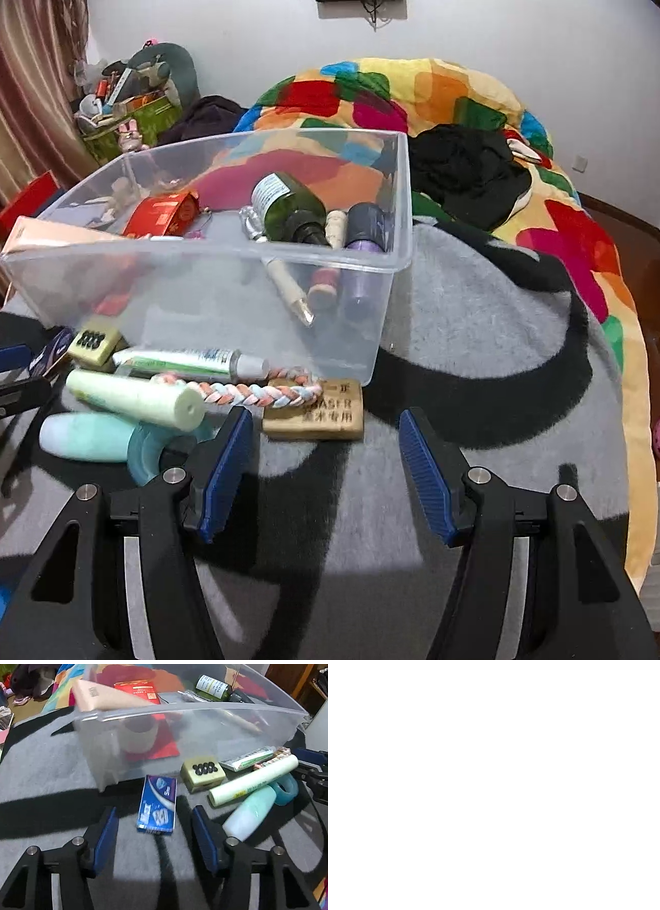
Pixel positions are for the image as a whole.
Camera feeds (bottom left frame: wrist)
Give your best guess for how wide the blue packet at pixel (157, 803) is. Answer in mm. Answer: About 27 millimeters across.
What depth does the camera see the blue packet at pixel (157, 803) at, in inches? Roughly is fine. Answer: Close to 5 inches.
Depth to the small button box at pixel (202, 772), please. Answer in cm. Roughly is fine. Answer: Roughly 14 centimeters from the viewpoint.
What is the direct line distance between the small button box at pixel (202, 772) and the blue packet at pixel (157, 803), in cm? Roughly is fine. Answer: Estimated: 5 centimeters.
